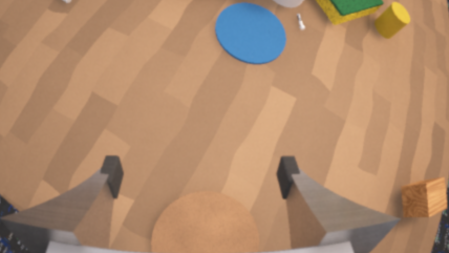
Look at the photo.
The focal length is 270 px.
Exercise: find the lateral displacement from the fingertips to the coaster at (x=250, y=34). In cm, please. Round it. right by 6
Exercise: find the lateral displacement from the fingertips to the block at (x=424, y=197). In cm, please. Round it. right by 26
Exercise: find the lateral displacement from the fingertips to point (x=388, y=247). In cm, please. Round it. right by 23
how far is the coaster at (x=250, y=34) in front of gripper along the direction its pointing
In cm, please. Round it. 22
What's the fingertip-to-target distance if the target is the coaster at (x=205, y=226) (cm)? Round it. 15
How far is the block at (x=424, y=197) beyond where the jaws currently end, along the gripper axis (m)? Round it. 0.05
